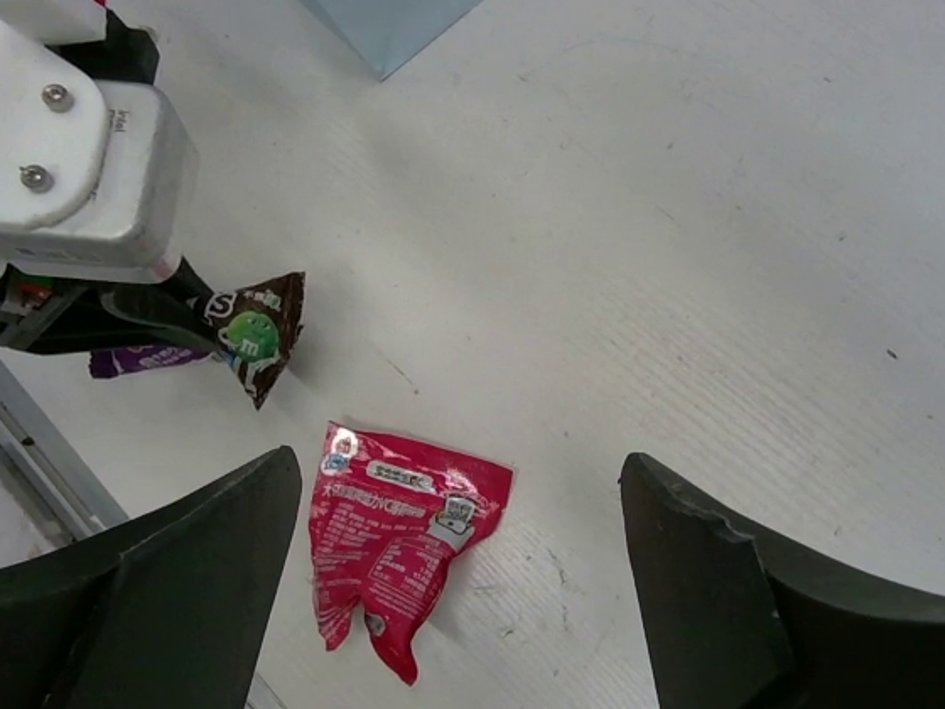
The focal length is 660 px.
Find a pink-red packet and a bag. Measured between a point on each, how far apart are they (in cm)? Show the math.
Pink-red packet: at (394, 546), depth ~ 28.1 cm
Bag: at (388, 14), depth ~ 29.9 cm
Offset in the image plane ~ 23.8 cm
Depth offset = 29.9 - 28.1 = 1.8 cm
Total distance = sqrt(offset in the image plane**2 + depth offset**2) = sqrt(23.8**2 + 1.8**2) = 23.9 cm
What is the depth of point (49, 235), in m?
0.15
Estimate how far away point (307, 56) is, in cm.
34.2
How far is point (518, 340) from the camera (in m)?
0.30
